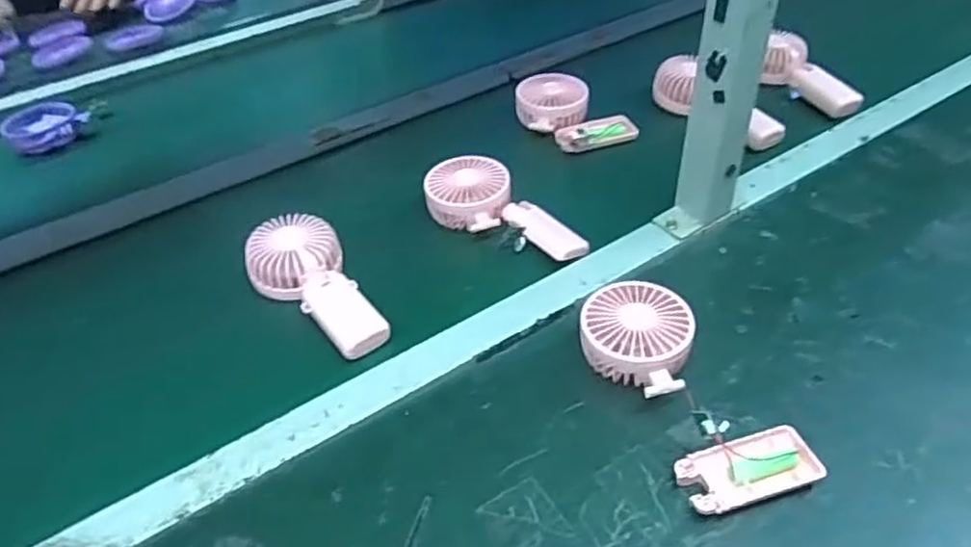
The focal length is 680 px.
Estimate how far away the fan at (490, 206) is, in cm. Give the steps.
Opposite edges: (422, 191), (587, 242)
Physical size ≈ 17.3 cm
Size in the image = √((587 − 422)² + (242 − 191)²) = 173 px
Distance from the camera = focal length × physical size / size in the image = 680 × 17.3 / 173 = 68.0 cm
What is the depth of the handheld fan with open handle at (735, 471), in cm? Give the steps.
Opposite edges: (597, 289), (767, 498)
Physical size ≈ 20.2 cm
Size in the image = √((767 − 597)² + (498 − 289)²) = 269 px
Distance from the camera = focal length × physical size / size in the image = 680 × 20.2 / 269 = 51.1 cm
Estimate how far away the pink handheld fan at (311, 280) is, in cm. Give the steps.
Opposite edges: (271, 218), (354, 360)
Physical size ≈ 14.9 cm
Size in the image = √((354 − 271)² + (360 − 218)²) = 164 px
Distance from the camera = focal length × physical size / size in the image = 680 × 14.9 / 164 = 61.8 cm
